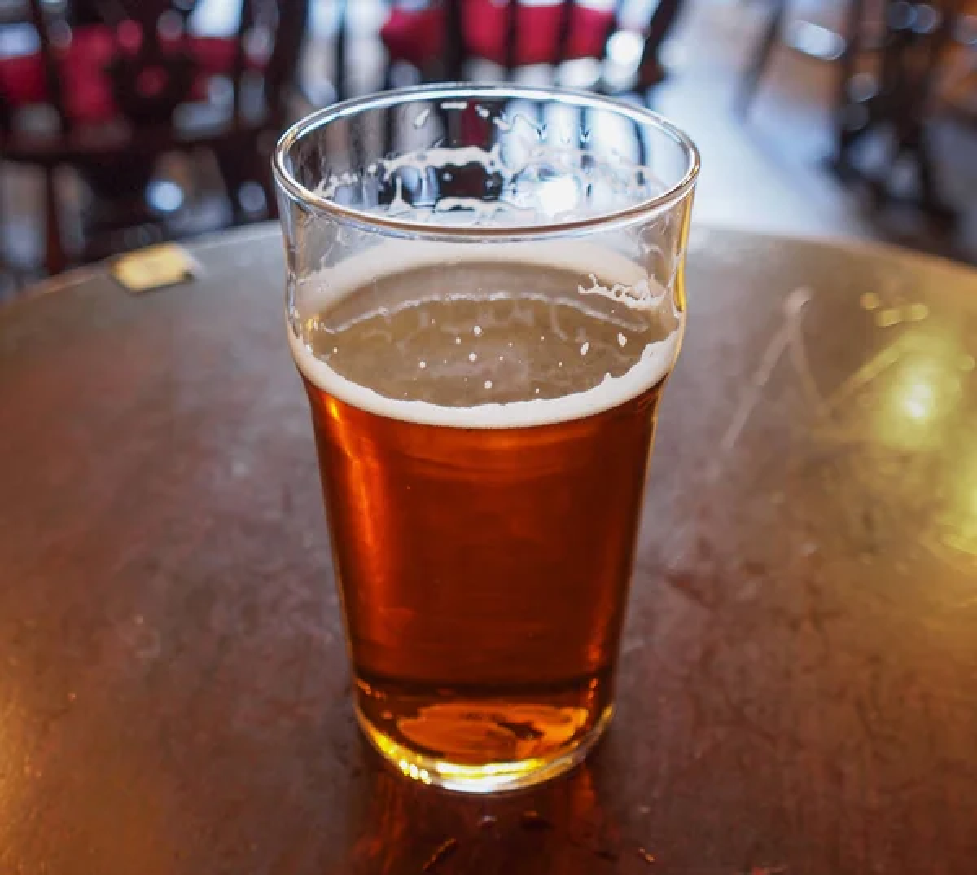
- the glass of beer at (484, 403) grasp width (centimetres): 8
- the glass of beer at (484, 403) end-to-end length (centimetres): 15
- approx. length of the white foam (centimetres): 8
- range to the glass of beer at (484, 403) (centimetres): 34
